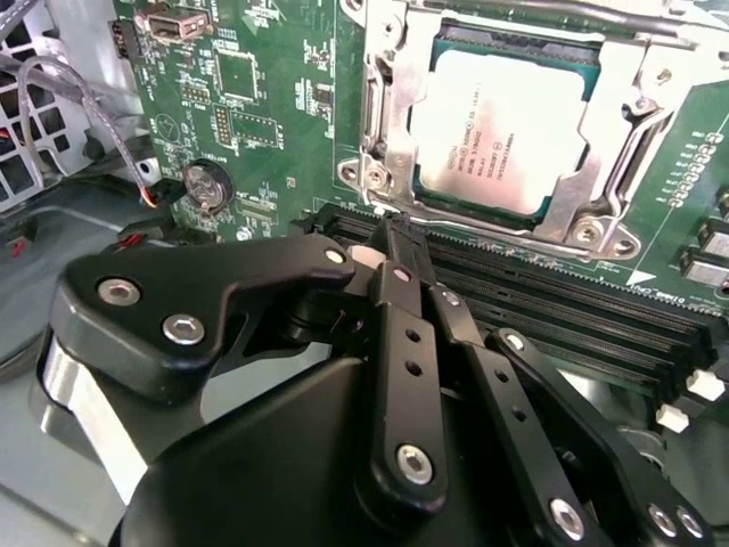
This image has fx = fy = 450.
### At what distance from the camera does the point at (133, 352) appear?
Roughly 6.6 centimetres

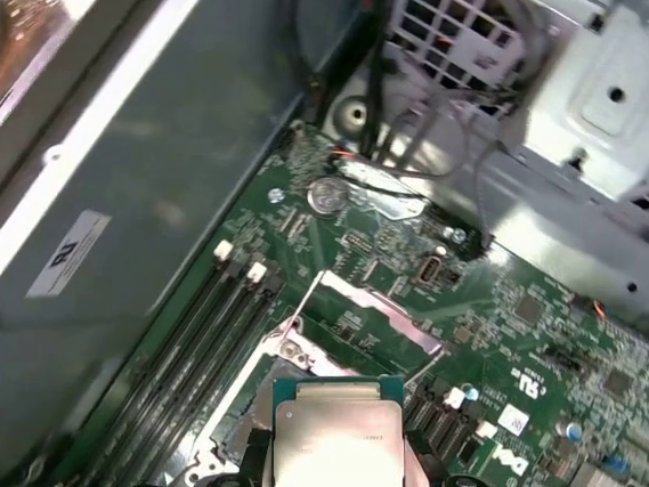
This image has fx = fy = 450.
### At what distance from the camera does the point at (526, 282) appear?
Roughly 24.2 centimetres

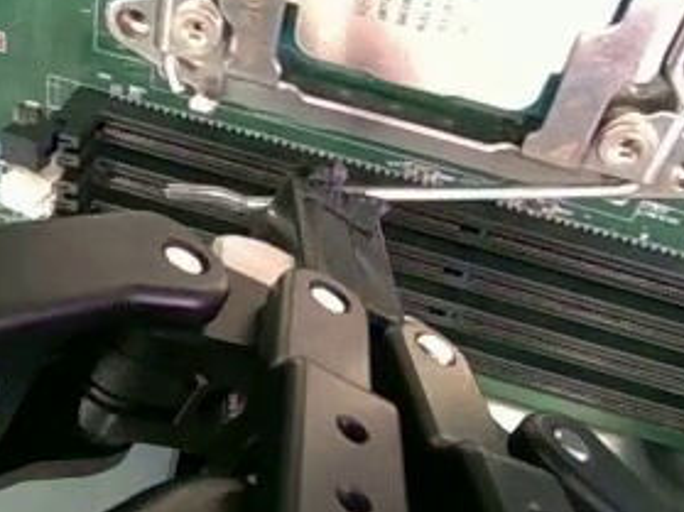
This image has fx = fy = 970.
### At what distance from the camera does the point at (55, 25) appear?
Roughly 16.5 centimetres

